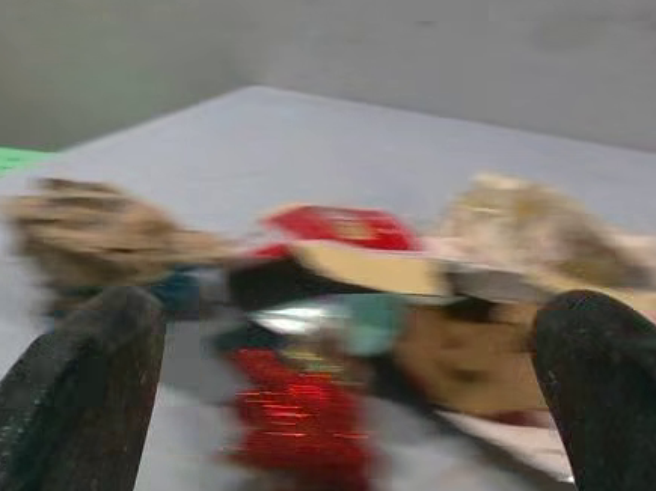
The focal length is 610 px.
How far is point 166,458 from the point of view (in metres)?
0.214

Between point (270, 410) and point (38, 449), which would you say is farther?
point (270, 410)

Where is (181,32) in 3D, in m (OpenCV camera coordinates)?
(-0.217, -0.313, 0.905)

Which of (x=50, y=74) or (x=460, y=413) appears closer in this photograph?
(x=460, y=413)

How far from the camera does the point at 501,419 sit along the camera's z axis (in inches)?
9.49

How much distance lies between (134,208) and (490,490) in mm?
196

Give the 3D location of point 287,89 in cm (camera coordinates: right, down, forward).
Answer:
(-6.2, -22.8, 90.8)

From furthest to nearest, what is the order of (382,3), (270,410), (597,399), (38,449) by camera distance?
(382,3) → (270,410) → (597,399) → (38,449)

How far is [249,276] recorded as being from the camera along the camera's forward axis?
12.41 inches

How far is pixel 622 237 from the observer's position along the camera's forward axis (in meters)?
0.353

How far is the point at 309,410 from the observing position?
194 millimetres

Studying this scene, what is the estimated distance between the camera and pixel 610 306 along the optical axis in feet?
0.301

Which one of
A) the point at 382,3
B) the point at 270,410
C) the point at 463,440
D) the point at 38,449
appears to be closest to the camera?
the point at 38,449

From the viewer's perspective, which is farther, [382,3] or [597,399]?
[382,3]

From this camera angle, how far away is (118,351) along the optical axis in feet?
0.246

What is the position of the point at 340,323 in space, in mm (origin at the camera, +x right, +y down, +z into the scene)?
(4, 29, 230)

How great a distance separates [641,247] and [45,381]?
0.351 meters

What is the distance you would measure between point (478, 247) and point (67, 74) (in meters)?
0.797

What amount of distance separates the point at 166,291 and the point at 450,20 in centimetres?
75.4

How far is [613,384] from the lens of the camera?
79mm

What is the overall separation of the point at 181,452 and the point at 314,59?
76.1cm

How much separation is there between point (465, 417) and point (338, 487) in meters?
0.079

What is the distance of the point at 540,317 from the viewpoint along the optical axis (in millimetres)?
103
